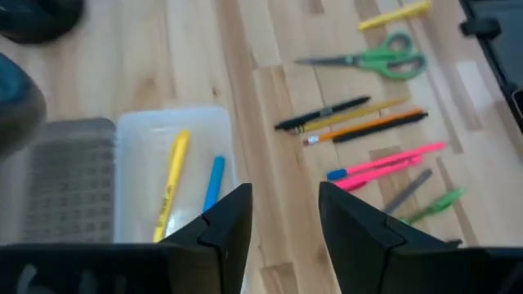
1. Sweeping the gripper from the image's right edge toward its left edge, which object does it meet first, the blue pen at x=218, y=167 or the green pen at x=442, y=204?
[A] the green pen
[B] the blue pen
A
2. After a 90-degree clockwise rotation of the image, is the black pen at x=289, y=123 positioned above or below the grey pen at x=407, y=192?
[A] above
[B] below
A
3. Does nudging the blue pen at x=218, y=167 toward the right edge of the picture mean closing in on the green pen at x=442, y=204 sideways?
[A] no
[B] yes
B
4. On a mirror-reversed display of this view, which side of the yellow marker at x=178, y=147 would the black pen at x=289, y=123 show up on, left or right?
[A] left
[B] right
A
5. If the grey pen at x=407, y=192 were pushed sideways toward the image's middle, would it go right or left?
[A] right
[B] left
B
